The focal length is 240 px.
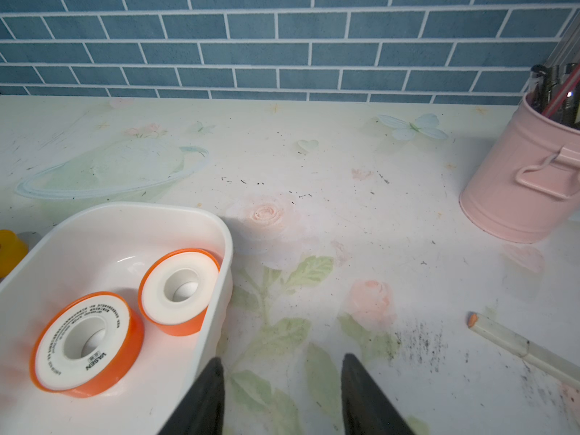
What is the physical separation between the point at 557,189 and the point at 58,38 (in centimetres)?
83.2

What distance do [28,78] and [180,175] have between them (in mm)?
553

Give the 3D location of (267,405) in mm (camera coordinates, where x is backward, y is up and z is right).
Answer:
(-180, -133, -18)

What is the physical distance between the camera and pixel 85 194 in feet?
1.09

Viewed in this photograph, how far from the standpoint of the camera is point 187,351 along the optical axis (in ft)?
0.65

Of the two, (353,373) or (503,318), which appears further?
(503,318)

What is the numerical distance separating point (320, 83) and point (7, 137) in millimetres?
613

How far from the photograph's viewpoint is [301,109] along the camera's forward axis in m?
0.49

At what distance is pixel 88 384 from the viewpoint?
0.16 meters

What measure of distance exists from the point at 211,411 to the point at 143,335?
0.17 metres

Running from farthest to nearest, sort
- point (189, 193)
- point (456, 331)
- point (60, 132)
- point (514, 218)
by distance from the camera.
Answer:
point (60, 132) → point (189, 193) → point (514, 218) → point (456, 331)

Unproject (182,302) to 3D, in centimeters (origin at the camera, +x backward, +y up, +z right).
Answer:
(-20.2, -6.8, -9.3)

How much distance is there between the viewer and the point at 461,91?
1.694ft

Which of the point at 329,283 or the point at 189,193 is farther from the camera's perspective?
the point at 189,193

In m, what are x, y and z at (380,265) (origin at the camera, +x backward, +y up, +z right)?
(-0.263, -0.048, 0.095)

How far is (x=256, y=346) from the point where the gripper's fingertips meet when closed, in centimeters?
12.7

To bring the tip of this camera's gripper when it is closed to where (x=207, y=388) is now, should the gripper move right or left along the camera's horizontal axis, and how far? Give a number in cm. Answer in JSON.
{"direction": "left", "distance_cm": 2.1}

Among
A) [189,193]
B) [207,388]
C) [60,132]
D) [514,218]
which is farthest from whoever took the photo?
[60,132]

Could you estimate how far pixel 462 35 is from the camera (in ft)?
1.49

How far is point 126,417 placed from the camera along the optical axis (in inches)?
6.62

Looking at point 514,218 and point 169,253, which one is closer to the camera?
point 169,253

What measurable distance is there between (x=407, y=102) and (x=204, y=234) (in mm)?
507

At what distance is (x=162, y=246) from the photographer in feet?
0.83

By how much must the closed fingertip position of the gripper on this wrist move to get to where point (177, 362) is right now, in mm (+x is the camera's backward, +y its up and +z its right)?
(-100, -59, -89)

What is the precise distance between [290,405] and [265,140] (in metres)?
0.35

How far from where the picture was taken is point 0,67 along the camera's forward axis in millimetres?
541

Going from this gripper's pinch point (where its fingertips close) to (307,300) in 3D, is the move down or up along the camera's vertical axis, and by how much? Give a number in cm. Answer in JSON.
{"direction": "down", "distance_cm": 2.1}
